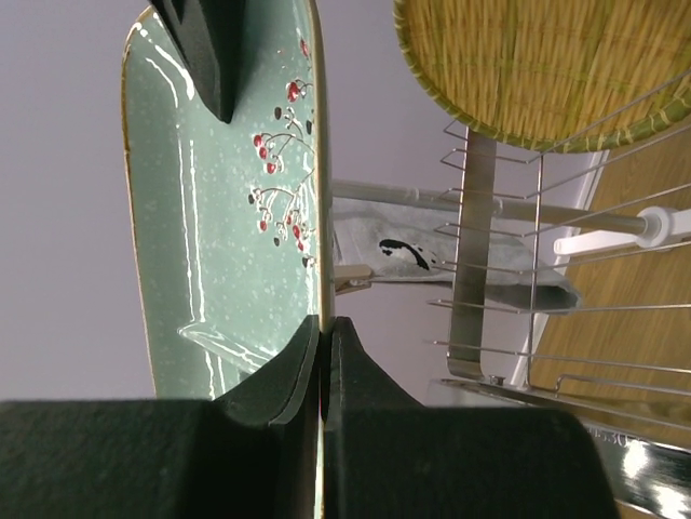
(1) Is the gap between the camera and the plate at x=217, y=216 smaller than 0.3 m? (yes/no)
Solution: Yes.
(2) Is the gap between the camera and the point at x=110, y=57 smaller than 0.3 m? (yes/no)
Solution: No.
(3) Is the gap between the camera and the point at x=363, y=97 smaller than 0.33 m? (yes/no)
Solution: No.
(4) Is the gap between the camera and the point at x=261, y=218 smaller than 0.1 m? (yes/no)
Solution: No.
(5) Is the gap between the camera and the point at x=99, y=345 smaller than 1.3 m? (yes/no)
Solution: Yes.
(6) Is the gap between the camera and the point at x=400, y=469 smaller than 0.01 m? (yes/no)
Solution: No.
